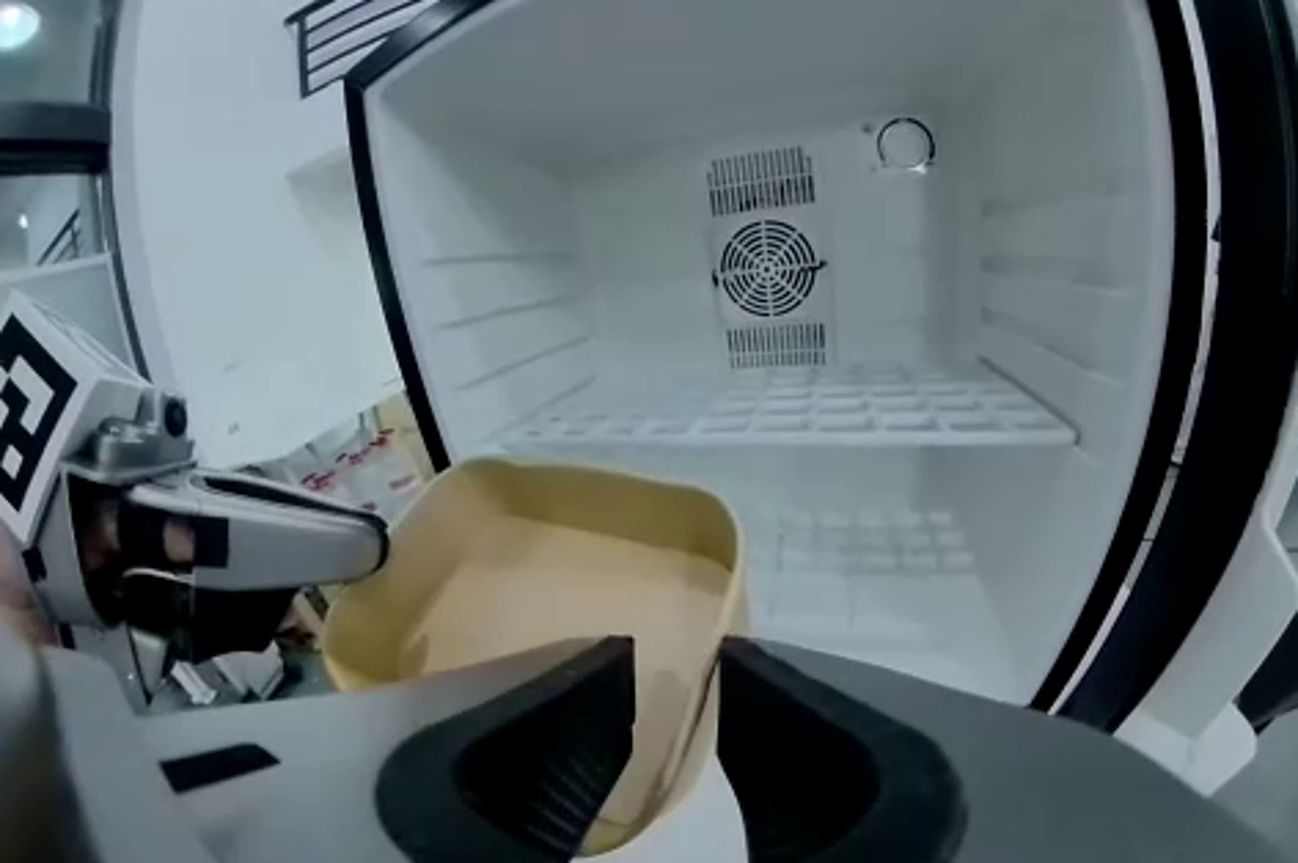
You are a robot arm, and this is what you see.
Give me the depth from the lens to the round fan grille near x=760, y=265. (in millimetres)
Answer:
~331 millimetres.
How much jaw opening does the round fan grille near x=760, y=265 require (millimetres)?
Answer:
~81 millimetres.
